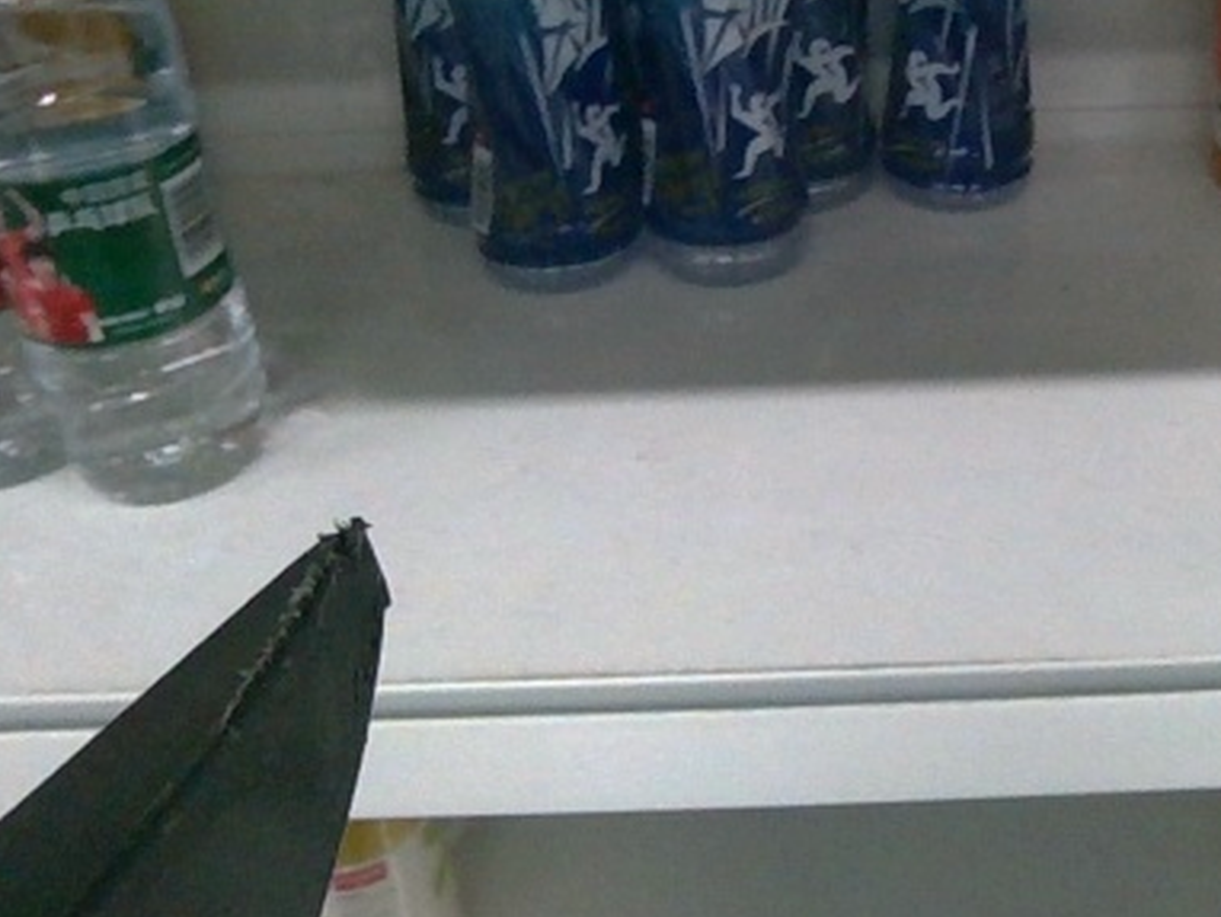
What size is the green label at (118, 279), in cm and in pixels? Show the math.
True span ≈ 5.0 cm
Edges: (94, 174), (133, 339)
Span in pixels = √((133 - 94)² + (339 - 174)²) = 170 px
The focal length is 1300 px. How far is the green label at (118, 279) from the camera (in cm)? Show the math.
Depth = focal length · true span / span in pixels = 1300 · 5.0 / 170 = 38.2 cm
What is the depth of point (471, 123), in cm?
50.6
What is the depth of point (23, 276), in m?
0.362
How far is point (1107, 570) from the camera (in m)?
0.376
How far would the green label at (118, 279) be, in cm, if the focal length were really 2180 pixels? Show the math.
Depth = focal length · true span / span in pixels = 2180 · 5.0 / 170 = 64.1 cm
